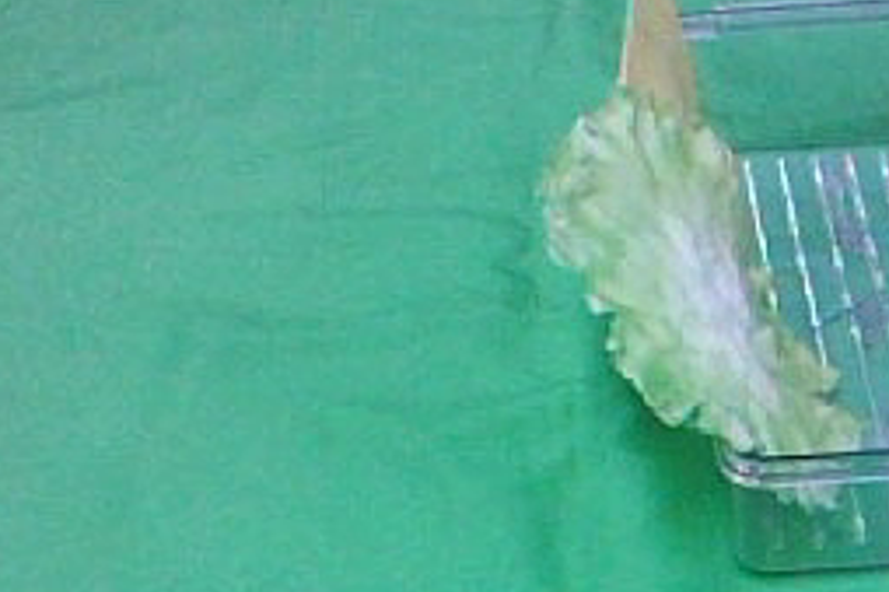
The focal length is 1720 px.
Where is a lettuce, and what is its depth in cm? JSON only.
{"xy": [645, 204], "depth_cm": 43.8}
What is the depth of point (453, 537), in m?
0.459
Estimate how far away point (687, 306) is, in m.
0.430
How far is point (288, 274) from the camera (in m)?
0.528
